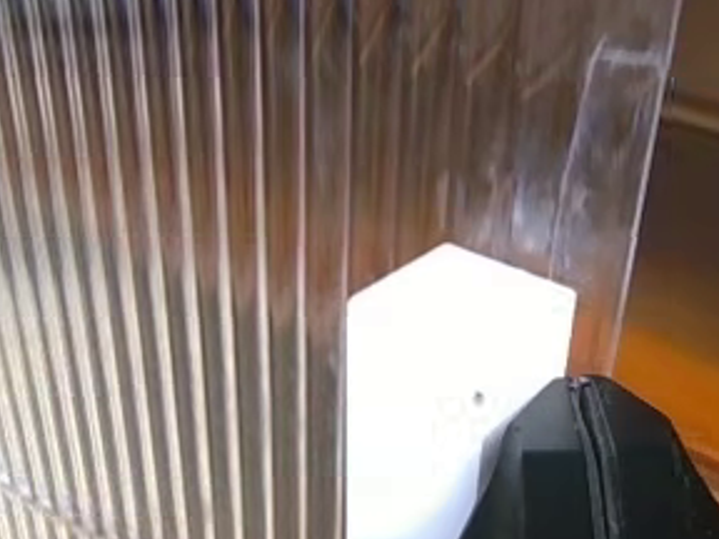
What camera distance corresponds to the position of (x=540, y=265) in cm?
11.1

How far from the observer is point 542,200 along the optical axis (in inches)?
4.27

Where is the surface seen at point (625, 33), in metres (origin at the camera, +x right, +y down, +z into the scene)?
(0.027, -0.024, 0.099)

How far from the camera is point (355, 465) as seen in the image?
0.107 metres

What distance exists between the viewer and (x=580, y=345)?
0.361 feet

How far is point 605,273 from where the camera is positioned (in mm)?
107

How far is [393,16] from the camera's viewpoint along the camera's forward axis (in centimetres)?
11.6

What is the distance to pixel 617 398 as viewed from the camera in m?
0.099

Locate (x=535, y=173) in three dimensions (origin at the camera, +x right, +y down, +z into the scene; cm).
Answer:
(1.9, -1.0, 10.8)

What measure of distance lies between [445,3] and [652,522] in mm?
62

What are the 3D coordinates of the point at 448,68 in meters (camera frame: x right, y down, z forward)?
(0.010, -0.022, 0.112)

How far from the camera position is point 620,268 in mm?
107

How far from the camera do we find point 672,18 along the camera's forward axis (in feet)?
0.316
